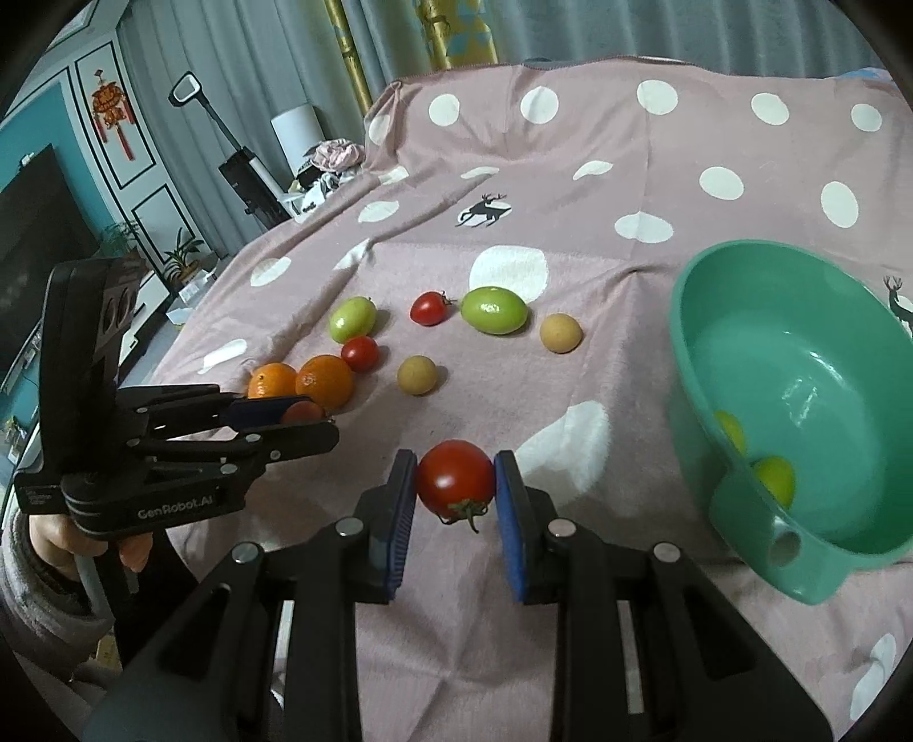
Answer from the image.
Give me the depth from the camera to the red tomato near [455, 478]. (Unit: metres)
Approx. 0.106 m

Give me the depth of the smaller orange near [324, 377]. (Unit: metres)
Approx. 0.233 m

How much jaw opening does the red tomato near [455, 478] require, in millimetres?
Approx. 26 mm

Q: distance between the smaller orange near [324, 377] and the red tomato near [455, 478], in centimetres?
Approx. 16.0 cm

